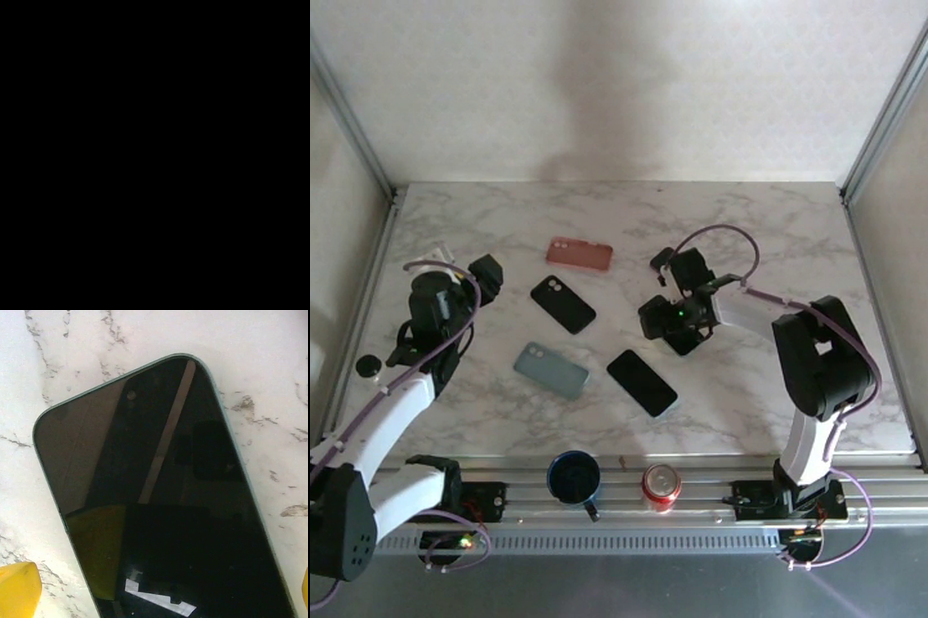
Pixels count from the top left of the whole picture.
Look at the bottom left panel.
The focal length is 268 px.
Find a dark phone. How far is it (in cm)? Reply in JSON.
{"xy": [170, 494], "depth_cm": 9.8}
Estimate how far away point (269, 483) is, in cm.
10.0
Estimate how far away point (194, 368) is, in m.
0.093
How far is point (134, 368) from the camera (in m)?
0.105
